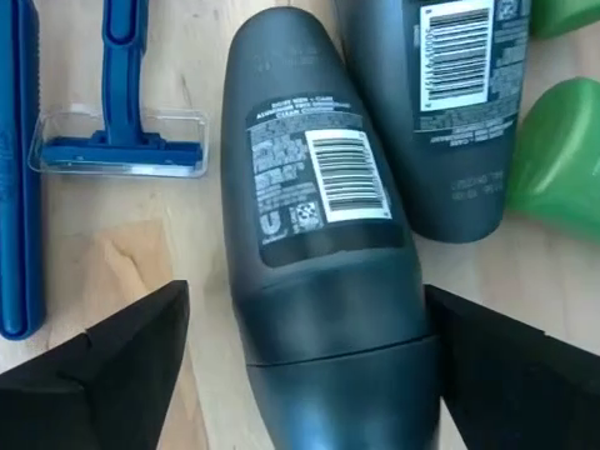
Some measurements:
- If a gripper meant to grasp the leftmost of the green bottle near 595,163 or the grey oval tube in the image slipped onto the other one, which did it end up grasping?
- The green bottle
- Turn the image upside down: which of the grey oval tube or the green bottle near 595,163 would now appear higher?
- The grey oval tube
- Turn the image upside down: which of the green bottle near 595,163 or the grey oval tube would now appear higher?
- The grey oval tube
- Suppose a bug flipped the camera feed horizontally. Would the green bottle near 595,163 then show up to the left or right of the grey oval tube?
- Left
